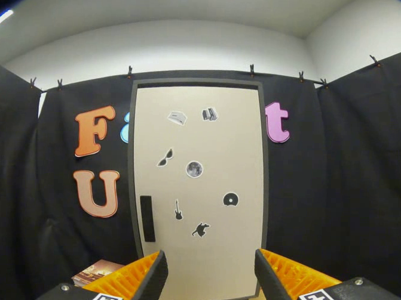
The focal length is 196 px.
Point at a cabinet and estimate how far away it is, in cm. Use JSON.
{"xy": [199, 188], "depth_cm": 37.6}
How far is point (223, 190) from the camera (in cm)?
38.4
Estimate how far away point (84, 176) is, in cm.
75.9
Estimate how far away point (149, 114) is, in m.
0.355
